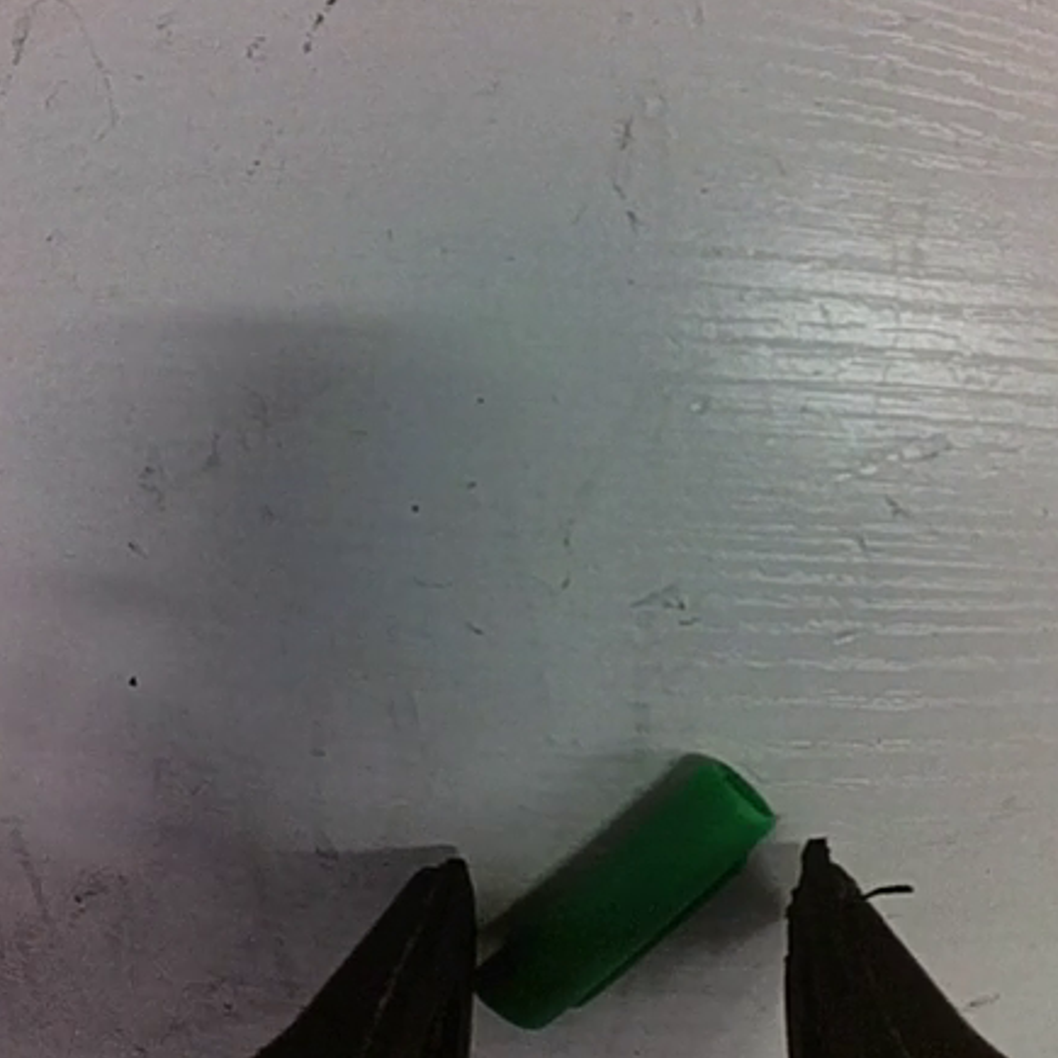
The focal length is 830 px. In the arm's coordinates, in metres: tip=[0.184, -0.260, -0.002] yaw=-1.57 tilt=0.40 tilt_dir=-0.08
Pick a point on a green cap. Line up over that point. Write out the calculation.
Green cap: at (621, 893)
Going straight down, the gripper lands at: (641, 897)
Offset right in the image ~ -0.003 m
Offset up in the image ~ 0.001 m
Image right, in the arm's axes = (cos(yaw), sin(yaw)) = (cos(-1.57), sin(-1.57)) = (0.001, -1.000)
Image up, in the arm's axes = (-sin(yaw), cos(yaw)) = (1.000, 0.001)
Move = offset right * image right + offset up * image up = -0.003 * (0.001, -1.000) + 0.001 * (1.000, 0.001) = (0.001, 0.003) m
New position = tip + move = (0.184, -0.260) + (0.001, 0.003) = (0.185, -0.257) m
Length of the move = sqrt(0.001**2 + 0.003**2) = 0.003 m
Lined up to begin with (within 0.02 m)? 0.003 < 0.02, so yes
